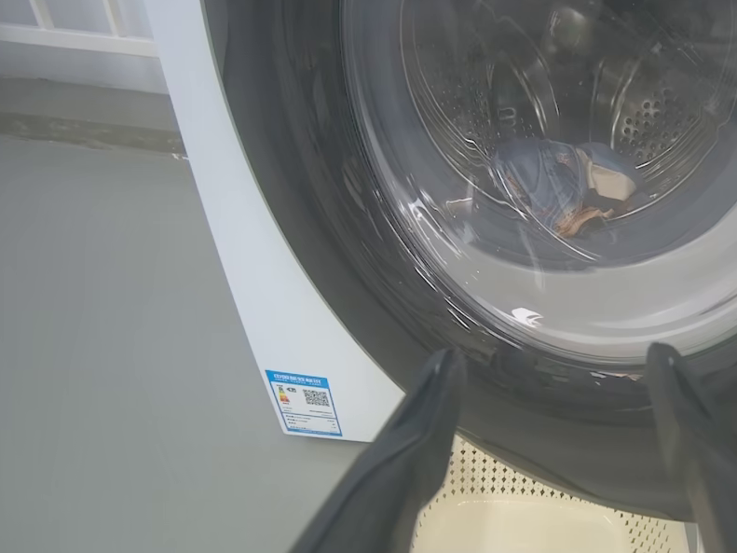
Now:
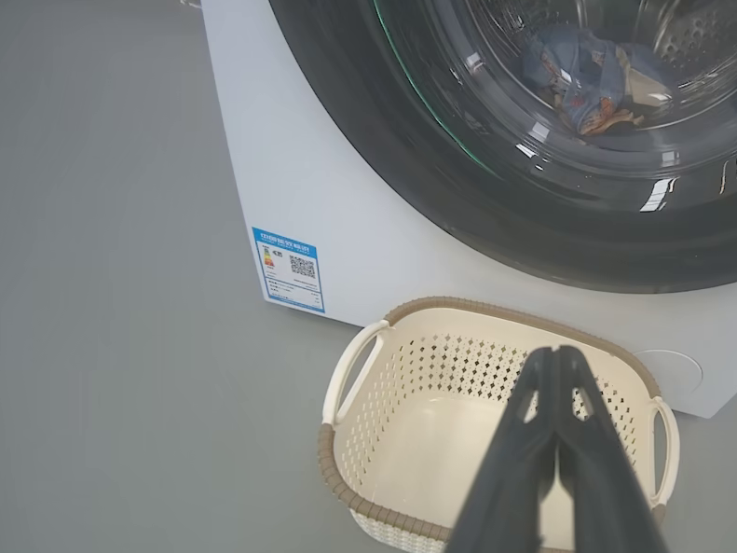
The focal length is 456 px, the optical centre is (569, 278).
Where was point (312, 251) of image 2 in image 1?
[323, 382]
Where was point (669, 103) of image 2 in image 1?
[635, 190]
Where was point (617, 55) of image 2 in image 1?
[577, 155]
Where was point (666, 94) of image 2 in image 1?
[630, 185]
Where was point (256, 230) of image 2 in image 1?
[269, 372]
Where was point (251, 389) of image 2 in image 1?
[281, 527]
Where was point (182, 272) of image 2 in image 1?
[201, 419]
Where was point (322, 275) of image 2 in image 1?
[335, 402]
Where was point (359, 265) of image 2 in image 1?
[369, 387]
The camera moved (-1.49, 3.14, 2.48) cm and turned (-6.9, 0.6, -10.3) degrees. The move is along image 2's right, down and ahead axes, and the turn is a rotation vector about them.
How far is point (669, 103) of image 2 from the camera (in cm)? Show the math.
Match in image 1: (635, 190)
Lens distortion: small
With the camera's turn undone = (635, 190) rotated by (6.9, -0.6, 10.3) degrees = (652, 145)
Shift in y = 145 − 103 = 42 px
Pixels from centre = 145 − 278 = -133 px
Depth = (focal length × move down − pixels from centre × move ahead) / shift = (456 × 3.14 − (-133) × 2.48) / 42 = (1431.84 − (-329.84)) / 42 = 1761.68 / 42 = 41.9 cm
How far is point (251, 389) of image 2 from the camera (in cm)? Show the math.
Match in image 1: (281, 527)
Lens distortion: too large to triangulate
Estimated depth ≈ 45.8 cm
